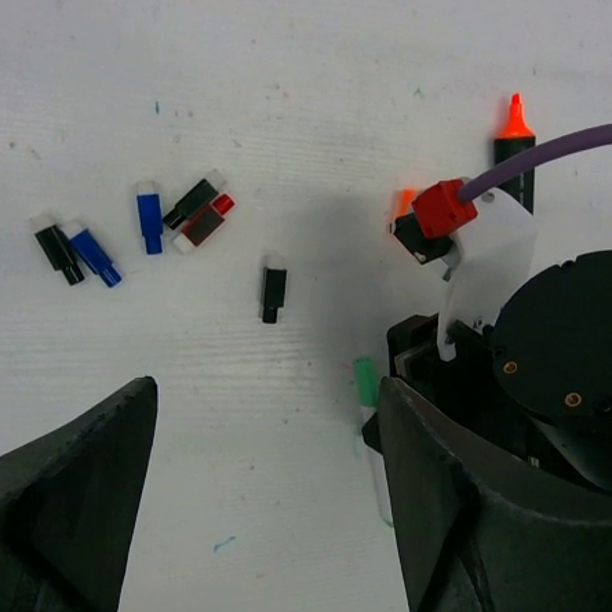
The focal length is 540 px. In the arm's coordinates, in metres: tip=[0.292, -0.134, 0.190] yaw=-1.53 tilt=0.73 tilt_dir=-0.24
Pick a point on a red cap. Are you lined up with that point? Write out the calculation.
Red cap: at (514, 127)
Going straight down, the gripper lands at: (214, 297)
Gap right in the image ≈ 0.191 m
Gap up in the image ≈ 0.105 m
Image right, in the arm's axes = (cos(yaw), sin(yaw)) = (cos(-1.53), sin(-1.53)) = (0.041, -0.999)
Image up, in the arm's axes = (-sin(yaw), cos(yaw)) = (0.999, 0.041)
Move = gap right × image right + gap up × image up = 0.191 × (0.041, -0.999) + 0.105 × (0.999, 0.041) = (0.113, -0.187) m
Goal = tip + move = (0.292, -0.134) + (0.113, -0.187) = (0.405, -0.321) m
Length of the move = √(0.113² + (-0.187)²) = 0.218 m
Lined up (within 0.02 m)? 0.218 ≥ 0.02, so no
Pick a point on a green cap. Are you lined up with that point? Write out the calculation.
Green cap: at (365, 372)
Going straight down, the gripper lands at: (214, 297)
Gap right in the image ≈ 0.097 m
Gap up in the image ≈ -0.052 m
Image right, in the arm's axes = (cos(yaw), sin(yaw)) = (cos(-1.53), sin(-1.53)) = (0.041, -0.999)
Image up, in the arm's axes = (-sin(yaw), cos(yaw)) = (0.999, 0.041)
Move = gap right × image right + gap up × image up = 0.097 × (0.041, -0.999) + (-0.052) × (0.999, 0.041) = (-0.048, -0.099) m
Goal = tip + move = (0.292, -0.134) + (-0.048, -0.099) = (0.244, -0.233) m
Length of the move = √((-0.048)² + (-0.099)²) = 0.110 m
Lined up (within 0.02 m)? 0.110 ≥ 0.02, so no
